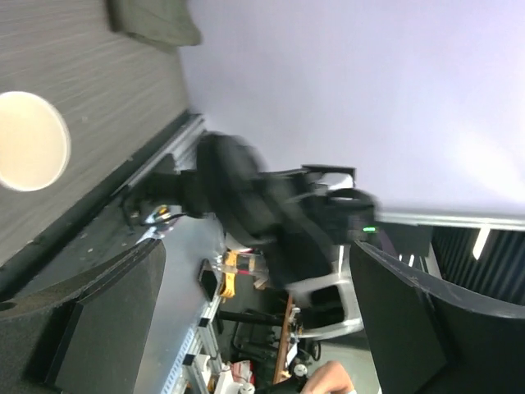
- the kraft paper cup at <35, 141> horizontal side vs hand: left
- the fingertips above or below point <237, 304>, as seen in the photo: above
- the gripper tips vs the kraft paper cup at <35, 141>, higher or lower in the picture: lower
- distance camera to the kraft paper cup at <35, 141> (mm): 293
